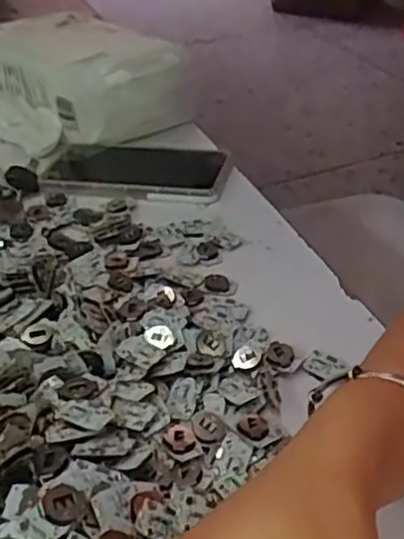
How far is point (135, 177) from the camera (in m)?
0.61
